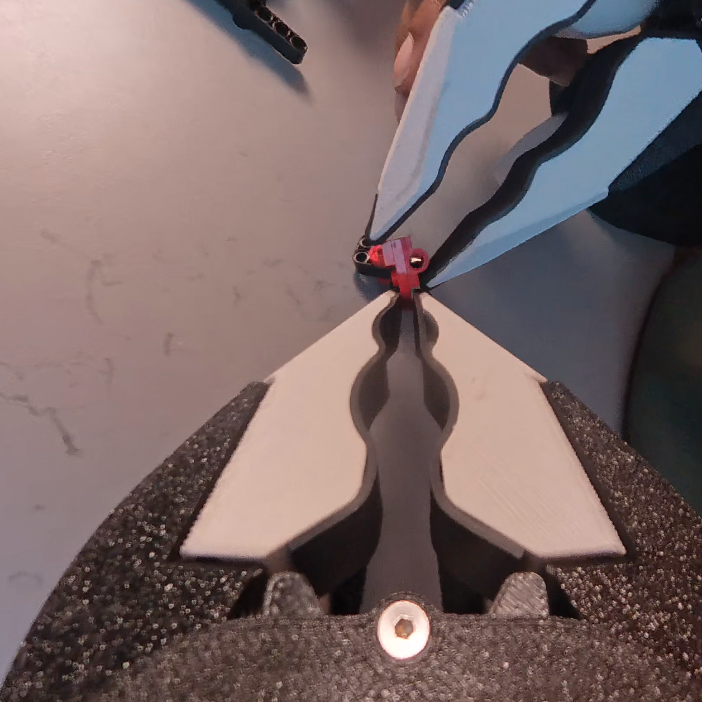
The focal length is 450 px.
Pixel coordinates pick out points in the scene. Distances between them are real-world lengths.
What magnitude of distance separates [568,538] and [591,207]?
0.902 ft

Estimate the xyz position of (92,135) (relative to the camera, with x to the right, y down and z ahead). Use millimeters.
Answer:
(-83, -72, 164)

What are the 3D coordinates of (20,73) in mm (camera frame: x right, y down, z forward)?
(-102, -88, 159)

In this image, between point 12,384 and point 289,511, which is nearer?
point 289,511

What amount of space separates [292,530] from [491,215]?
10.4 cm

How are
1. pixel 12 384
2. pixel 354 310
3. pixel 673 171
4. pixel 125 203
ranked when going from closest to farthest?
pixel 12 384 < pixel 125 203 < pixel 354 310 < pixel 673 171

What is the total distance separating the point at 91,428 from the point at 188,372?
0.03 m

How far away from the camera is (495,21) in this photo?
10.9 cm

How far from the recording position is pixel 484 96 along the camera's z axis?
0.12 metres

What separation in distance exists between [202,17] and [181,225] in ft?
0.30

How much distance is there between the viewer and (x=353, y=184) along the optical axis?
203mm

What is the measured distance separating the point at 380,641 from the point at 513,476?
0.03 metres

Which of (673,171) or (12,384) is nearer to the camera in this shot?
(12,384)

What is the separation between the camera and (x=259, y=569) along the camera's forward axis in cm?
6.6

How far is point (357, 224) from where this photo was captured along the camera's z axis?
0.653 feet

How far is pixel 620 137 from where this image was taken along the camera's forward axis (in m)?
0.12

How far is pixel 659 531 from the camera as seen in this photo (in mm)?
61

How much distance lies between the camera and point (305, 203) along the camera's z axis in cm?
19.1

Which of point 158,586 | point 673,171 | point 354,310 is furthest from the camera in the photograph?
point 673,171

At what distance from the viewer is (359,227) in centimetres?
20.0

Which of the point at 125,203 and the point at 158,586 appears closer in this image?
the point at 158,586

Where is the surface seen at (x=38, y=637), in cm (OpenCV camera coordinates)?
(-4.0, 3.8, 6.7)

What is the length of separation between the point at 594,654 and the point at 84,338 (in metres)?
0.15
